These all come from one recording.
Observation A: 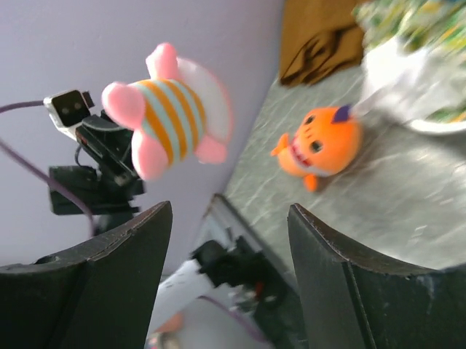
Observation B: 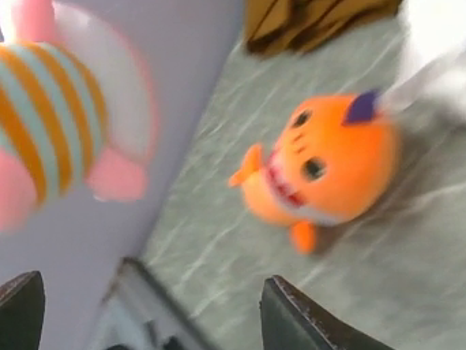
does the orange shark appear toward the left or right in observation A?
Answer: right
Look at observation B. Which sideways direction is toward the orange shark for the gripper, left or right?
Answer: right
